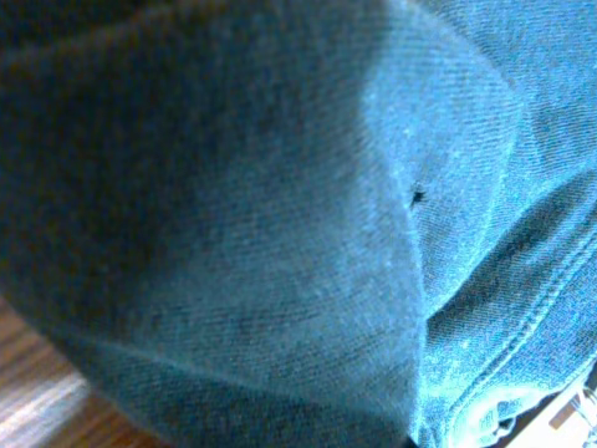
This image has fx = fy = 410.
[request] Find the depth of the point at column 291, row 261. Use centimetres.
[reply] 6.2 centimetres from the camera.
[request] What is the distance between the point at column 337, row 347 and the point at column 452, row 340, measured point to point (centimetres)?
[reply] That's roughly 4.5 centimetres.
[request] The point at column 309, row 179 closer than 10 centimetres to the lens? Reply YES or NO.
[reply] YES.
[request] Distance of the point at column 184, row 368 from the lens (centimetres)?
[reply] The camera is 6.6 centimetres from the point at column 184, row 368.
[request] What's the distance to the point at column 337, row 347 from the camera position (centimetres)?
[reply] Somewhere near 7.0 centimetres.
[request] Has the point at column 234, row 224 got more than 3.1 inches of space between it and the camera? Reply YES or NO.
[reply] NO.
